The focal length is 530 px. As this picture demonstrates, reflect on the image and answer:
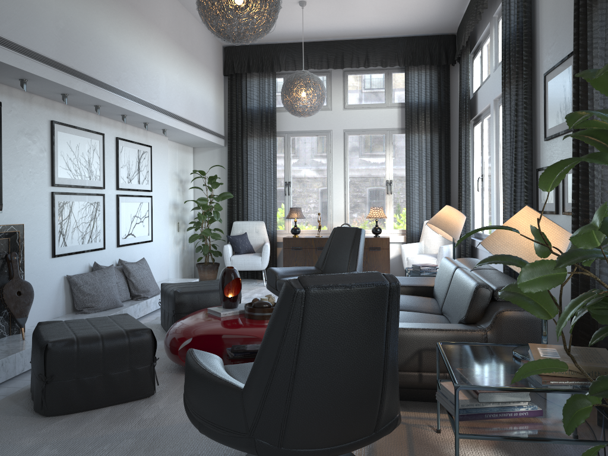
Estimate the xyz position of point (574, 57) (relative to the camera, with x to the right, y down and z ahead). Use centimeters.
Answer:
(143, -79, 279)

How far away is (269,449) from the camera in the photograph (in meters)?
1.68

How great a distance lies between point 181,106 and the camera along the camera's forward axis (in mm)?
5884

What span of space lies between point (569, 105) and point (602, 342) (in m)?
1.48

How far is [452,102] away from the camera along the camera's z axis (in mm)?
7128

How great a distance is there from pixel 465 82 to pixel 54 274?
16.3 feet

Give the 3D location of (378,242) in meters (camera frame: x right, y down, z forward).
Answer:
(0.96, 0.46, 6.79)

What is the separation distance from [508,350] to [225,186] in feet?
19.0

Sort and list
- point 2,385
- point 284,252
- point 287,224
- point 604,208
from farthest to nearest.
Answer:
point 287,224 > point 284,252 > point 2,385 > point 604,208

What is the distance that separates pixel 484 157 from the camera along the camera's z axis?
603 centimetres

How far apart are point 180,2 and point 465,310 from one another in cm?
476

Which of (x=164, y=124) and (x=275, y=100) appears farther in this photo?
(x=275, y=100)

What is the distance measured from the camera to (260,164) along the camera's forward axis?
7.35 metres

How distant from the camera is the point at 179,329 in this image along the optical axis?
129 inches

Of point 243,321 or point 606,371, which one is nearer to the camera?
point 606,371

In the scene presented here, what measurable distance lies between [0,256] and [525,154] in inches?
149

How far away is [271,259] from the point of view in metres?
7.37

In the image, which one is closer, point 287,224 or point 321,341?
point 321,341

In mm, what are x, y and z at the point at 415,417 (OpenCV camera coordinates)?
(536, 1010, 2521)

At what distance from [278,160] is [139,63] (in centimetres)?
296

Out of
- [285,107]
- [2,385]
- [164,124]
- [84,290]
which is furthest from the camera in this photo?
[285,107]

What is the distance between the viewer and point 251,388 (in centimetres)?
167

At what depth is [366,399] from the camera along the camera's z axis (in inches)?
67.1
